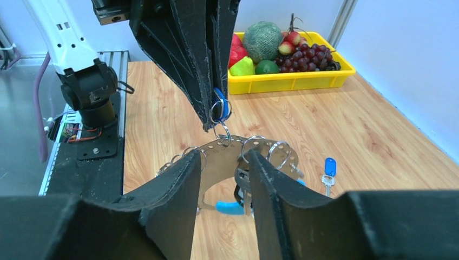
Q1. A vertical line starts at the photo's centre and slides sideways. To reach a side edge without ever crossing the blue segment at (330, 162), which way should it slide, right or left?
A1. left

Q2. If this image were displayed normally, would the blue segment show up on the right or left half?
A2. right

